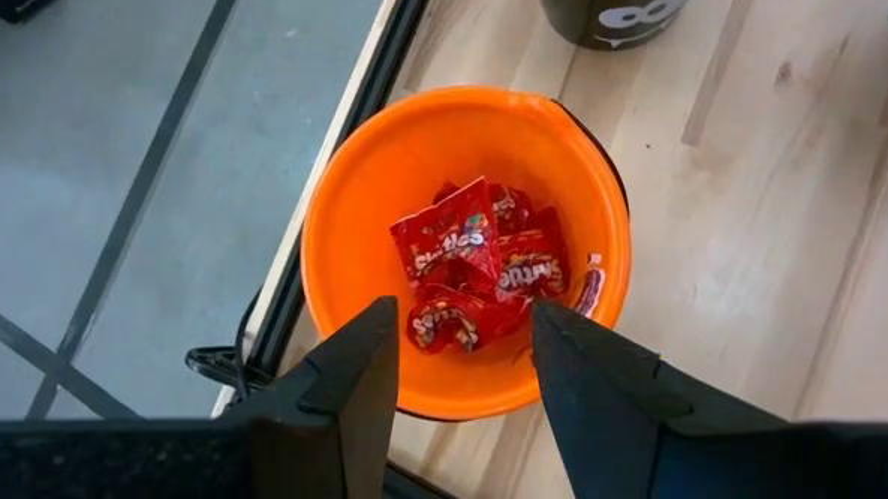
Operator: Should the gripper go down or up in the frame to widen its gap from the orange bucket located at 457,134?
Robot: Down.
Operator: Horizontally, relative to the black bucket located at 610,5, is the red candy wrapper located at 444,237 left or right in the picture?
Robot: Left.
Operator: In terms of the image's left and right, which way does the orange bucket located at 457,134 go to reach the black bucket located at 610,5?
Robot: Right.
